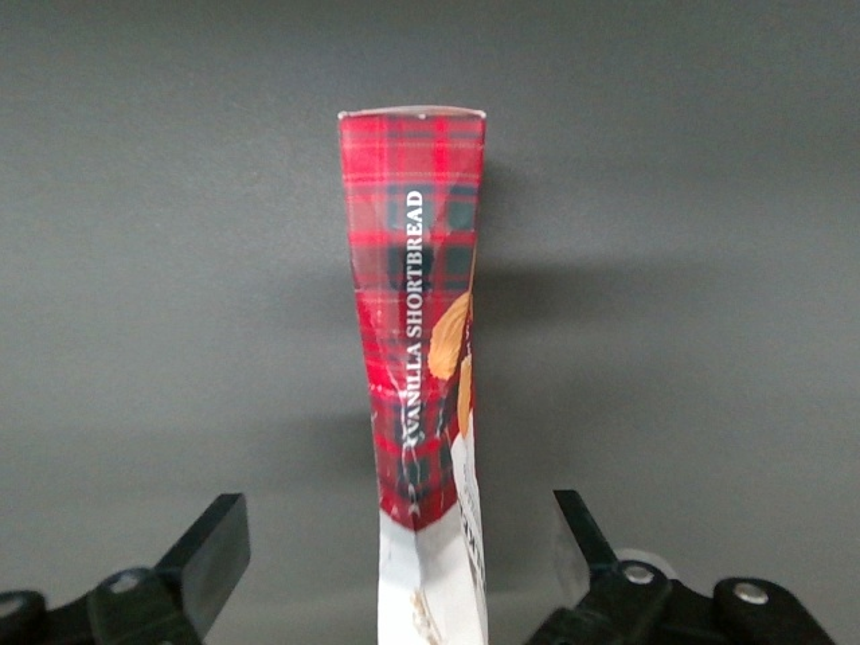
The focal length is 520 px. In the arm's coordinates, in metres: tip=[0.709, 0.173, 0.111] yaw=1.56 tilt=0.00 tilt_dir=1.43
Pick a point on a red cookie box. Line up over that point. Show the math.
Red cookie box: pixel (419, 356)
Going straight down, the gripper lands at: (395, 496)
Offset right in the image: about 0.009 m
Offset up in the image: about 0.045 m
Image right, in the arm's axes = (cos(yaw), sin(yaw)) = (cos(1.56), sin(1.56)) = (0.011, 1.000)
Image up, in the arm's axes = (-sin(yaw), cos(yaw)) = (-1.000, 0.011)
Move = offset right * image right + offset up * image up = 0.009 * (0.011, 1.000) + 0.045 * (-1.000, 0.011) = (-0.045, 0.009) m
New position = tip + move = (0.709, 0.173) + (-0.045, 0.009) = (0.664, 0.182) m
Length of the move = sqrt((-0.045)^2 + 0.009^2) = 0.046 m
Lined up to begin with (within 0.02 m)? 0.046 >= 0.02, so no
